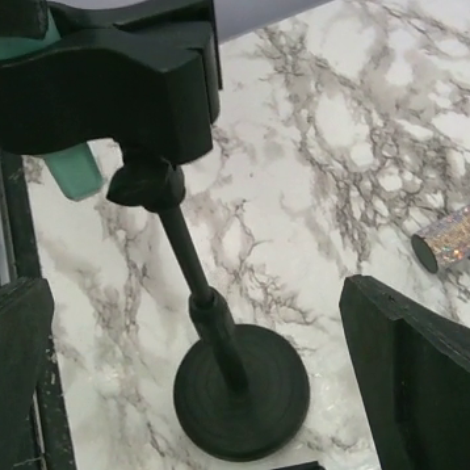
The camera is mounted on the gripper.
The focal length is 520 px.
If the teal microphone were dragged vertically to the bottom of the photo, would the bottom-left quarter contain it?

yes

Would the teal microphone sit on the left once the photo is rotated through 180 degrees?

no

